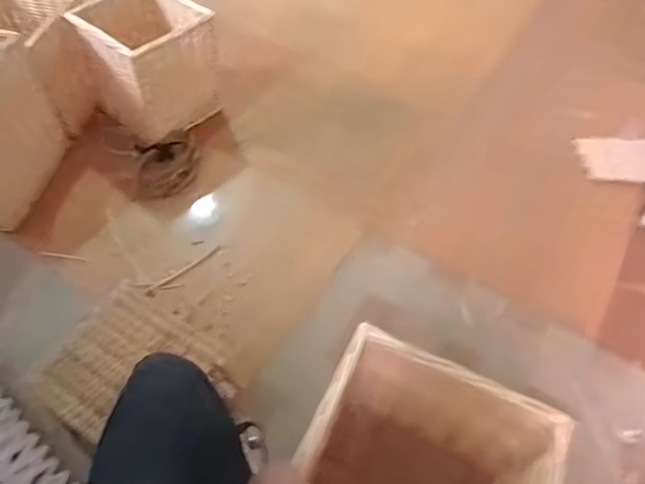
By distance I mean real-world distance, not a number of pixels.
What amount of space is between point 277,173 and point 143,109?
1.404 ft

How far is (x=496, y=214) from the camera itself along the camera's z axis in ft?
3.81

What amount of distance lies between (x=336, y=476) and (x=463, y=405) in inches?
10.50

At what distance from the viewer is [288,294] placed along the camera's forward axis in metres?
1.17

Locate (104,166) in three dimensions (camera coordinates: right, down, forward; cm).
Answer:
(-62.4, -21.5, 123.6)

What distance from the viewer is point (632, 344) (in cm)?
113.6

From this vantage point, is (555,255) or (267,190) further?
(267,190)

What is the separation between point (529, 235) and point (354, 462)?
2.190ft

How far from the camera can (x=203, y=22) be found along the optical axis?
1240mm

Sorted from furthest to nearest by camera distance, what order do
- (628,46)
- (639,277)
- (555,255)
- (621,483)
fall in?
(628,46) > (639,277) > (555,255) > (621,483)

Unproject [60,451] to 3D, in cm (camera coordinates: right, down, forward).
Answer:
(-34.6, 27.6, 55.6)

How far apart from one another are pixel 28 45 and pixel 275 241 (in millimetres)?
852

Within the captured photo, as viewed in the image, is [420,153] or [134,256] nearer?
[134,256]

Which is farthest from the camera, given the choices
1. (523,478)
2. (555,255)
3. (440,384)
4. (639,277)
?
(639,277)

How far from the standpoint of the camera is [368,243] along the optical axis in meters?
1.19

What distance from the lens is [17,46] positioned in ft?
3.63

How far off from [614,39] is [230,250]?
5.634 feet

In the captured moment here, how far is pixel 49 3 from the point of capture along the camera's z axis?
128.7 centimetres

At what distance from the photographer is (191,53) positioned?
126.3 centimetres

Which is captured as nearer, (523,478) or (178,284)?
(523,478)

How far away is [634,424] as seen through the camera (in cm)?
93.3

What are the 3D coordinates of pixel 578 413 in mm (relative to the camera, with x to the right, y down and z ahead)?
(519, 352, 964)

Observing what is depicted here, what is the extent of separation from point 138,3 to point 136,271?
2.702 ft
